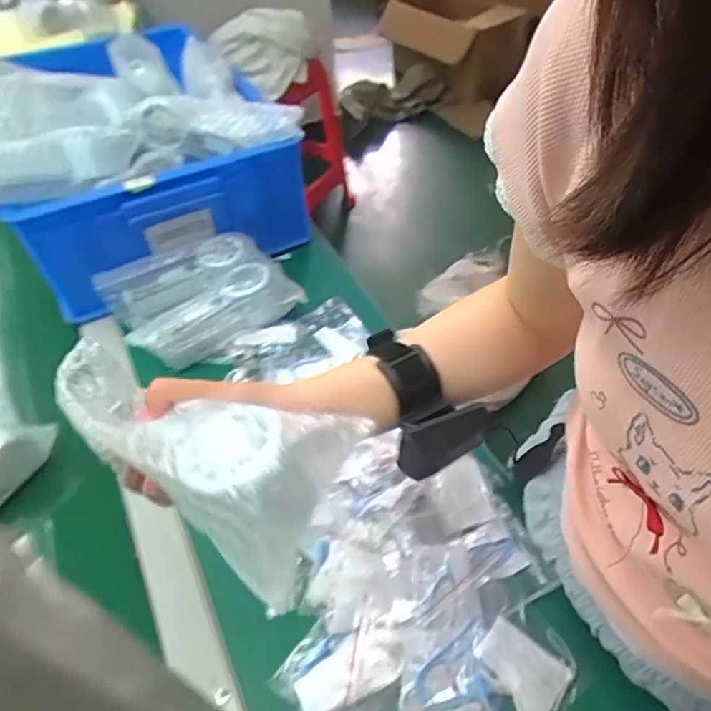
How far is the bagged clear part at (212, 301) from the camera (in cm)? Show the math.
Endpoints: (126, 339), (286, 274)
Real size ≈ 20.8 cm
Size in pixels = sqrt((286 - 126)^2 + (339 - 274)^2) = 173 px
Focal length ≈ 570 px
Distance from the camera = focal length * real size / size in pixels = 570 * 20.8 / 173 = 68.5 cm
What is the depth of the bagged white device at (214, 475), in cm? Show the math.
Endpoints: (55, 378), (323, 498)
Real size ≈ 16.7 cm
Size in pixels = sqrt((323 - 55)^2 + (498 - 378)^2) = 294 px
Distance from the camera = focal length * real size / size in pixels = 570 * 16.7 / 294 = 32.4 cm
